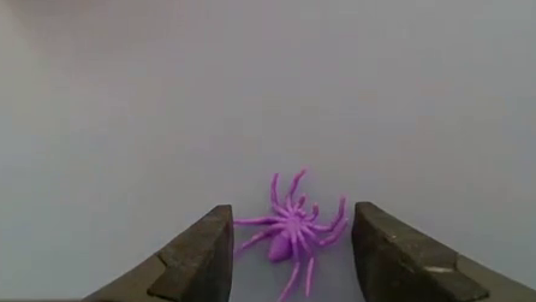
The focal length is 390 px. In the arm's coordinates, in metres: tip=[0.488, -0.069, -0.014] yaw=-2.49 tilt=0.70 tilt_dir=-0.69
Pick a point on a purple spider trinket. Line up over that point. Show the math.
Purple spider trinket: at (292, 231)
Spot straight below the gripper: (297, 223)
Error right in the image ≈ -0.001 m
Error up in the image ≈ -0.002 m
Image right, in the arm's axes = (cos(yaw), sin(yaw)) = (cos(-2.49), sin(-2.49)) = (-0.795, -0.606)
Image up, in the arm's axes = (-sin(yaw), cos(yaw)) = (0.606, -0.795)
Move = error right × image right + error up × image up = -0.001 × (-0.795, -0.606) + (-0.002) × (0.606, -0.795) = (0.000, 0.002) m
Goal = tip + move = (0.488, -0.069) + (0.000, 0.002) = (0.488, -0.067) m
Length of the move = √(0.000² + 0.002²) = 0.002 m
Already lined up (within 0.02 m)? 0.002 < 0.02, so yes
